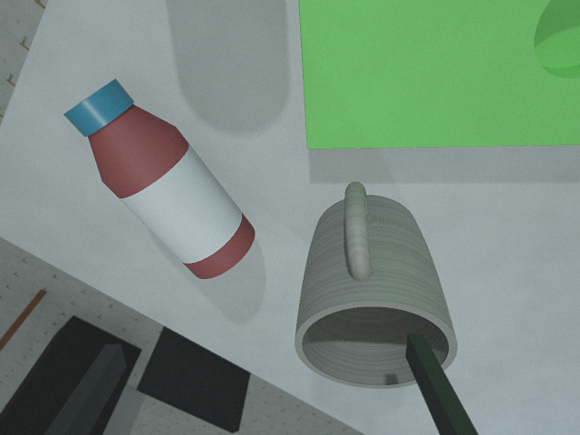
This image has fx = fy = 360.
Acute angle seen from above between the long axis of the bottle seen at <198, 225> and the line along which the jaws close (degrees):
62 degrees
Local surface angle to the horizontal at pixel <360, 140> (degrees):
0 degrees
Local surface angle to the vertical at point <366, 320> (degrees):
3 degrees
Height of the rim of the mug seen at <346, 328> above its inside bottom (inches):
3 in
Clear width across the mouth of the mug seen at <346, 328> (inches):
3 in
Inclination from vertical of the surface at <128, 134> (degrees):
39 degrees
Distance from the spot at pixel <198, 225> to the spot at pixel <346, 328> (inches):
4 in
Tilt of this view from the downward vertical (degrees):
40 degrees
